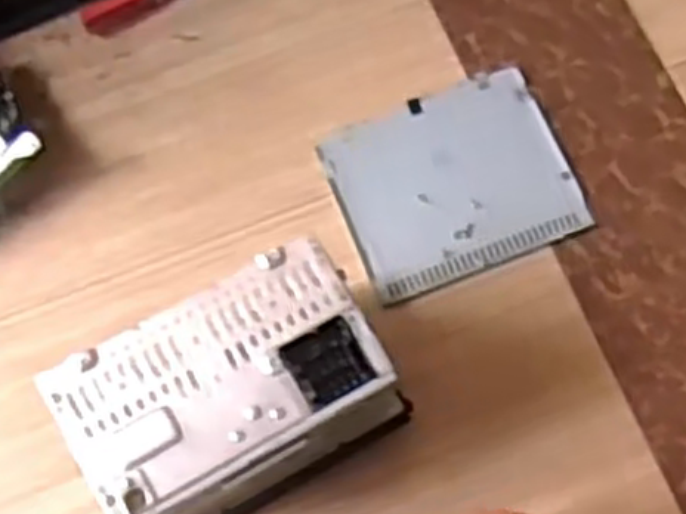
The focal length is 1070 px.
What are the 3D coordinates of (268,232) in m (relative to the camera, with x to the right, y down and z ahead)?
(-0.060, -0.019, 0.866)

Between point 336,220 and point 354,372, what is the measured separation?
0.862ft

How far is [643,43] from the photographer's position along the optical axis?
0.90 meters

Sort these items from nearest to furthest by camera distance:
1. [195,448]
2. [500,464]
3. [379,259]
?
[195,448]
[500,464]
[379,259]

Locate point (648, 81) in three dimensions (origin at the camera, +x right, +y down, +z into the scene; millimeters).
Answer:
(252, -144, 883)

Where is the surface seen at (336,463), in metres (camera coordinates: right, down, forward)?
(-0.005, 0.149, 0.768)

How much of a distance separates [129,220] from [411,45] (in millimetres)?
279

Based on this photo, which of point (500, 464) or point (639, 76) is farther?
point (639, 76)

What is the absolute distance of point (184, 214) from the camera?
885 millimetres

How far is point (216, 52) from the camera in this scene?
0.95 metres

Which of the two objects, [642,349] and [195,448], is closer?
[195,448]

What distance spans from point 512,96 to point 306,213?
196 mm

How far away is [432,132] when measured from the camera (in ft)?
2.91

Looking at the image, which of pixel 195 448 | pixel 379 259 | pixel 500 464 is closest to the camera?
pixel 195 448

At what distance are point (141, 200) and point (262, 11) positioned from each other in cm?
20.3

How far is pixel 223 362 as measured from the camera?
24.22 inches

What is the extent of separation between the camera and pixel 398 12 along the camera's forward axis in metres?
0.93

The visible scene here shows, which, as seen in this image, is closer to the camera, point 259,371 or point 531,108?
point 259,371

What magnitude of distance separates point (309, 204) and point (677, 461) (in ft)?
1.14

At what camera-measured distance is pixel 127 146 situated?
3.036ft

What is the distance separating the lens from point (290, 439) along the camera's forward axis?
0.61 meters

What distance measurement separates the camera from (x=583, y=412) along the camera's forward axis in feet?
2.53

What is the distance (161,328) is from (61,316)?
27.3 centimetres
